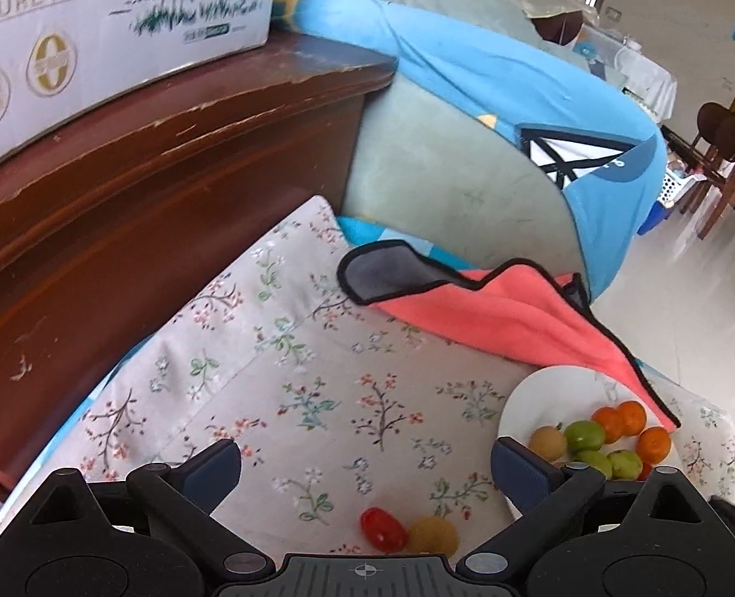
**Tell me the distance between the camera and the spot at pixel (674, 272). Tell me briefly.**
About 54.2 in from the camera.

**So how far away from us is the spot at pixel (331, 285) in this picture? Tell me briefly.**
14.6 in from the camera.

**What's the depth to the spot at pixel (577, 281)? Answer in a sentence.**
Its depth is about 15.5 in.

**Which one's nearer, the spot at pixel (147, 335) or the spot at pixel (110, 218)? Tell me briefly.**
The spot at pixel (110, 218), it seems.

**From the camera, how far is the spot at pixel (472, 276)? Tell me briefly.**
Close to 15.7 in.

